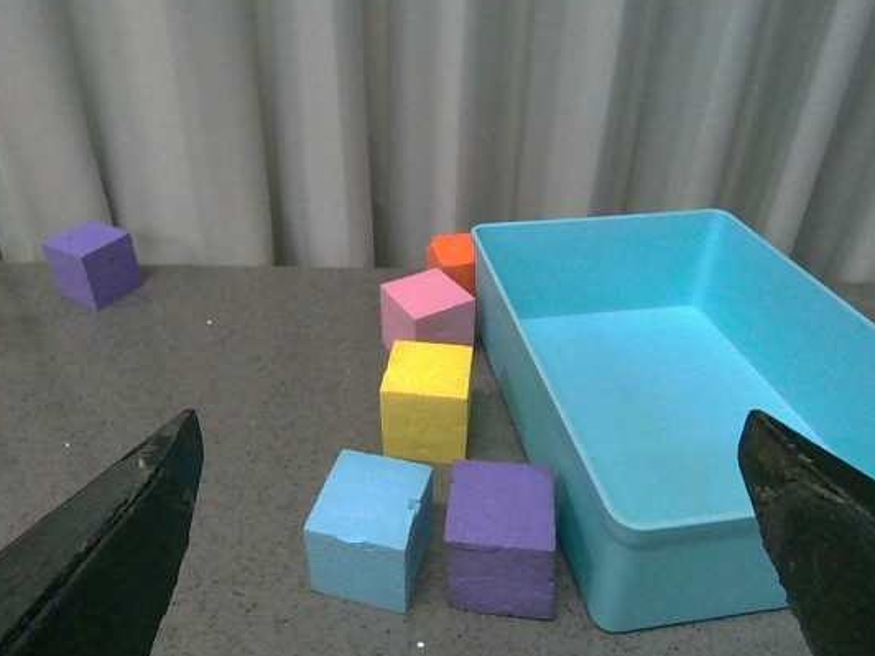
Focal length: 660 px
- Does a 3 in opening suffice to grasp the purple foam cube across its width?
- Yes.
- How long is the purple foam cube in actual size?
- Roughly 3 in.
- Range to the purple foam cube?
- Roughly 14 in.
